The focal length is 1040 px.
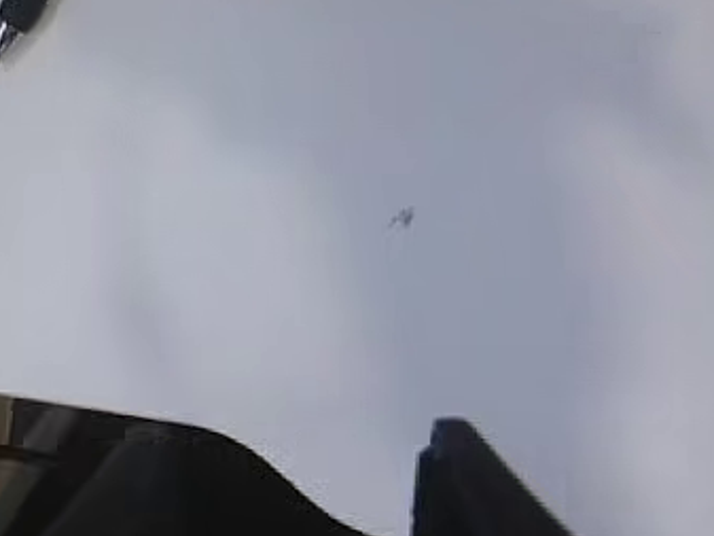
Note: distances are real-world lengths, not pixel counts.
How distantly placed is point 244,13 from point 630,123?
11.6 centimetres

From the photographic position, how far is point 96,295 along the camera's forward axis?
1.070 ft

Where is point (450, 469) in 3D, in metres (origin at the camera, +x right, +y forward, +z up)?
(0.009, 0.103, -0.020)

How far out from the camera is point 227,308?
319 millimetres

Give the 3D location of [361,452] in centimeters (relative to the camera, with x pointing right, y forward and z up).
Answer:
(0.1, 31.5, -5.5)

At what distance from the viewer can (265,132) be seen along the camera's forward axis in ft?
1.019

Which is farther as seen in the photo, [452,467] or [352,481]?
[352,481]

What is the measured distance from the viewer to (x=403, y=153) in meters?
0.304

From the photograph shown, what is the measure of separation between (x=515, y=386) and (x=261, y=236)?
87mm

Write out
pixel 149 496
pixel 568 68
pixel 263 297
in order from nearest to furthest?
pixel 149 496, pixel 568 68, pixel 263 297

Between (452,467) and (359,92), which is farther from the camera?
(359,92)

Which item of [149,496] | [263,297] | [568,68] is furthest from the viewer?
[263,297]

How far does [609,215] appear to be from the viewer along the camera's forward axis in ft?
0.967

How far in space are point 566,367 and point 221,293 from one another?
0.105 meters

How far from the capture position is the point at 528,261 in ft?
0.985

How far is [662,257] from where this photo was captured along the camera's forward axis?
0.963 feet

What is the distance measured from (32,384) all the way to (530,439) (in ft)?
0.518

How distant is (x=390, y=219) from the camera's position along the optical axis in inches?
12.05

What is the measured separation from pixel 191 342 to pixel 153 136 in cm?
6.5

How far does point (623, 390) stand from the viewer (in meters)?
0.299

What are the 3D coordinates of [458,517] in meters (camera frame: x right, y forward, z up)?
(0.009, 0.095, -0.022)

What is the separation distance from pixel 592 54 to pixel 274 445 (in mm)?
148

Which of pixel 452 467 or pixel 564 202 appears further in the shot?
pixel 564 202
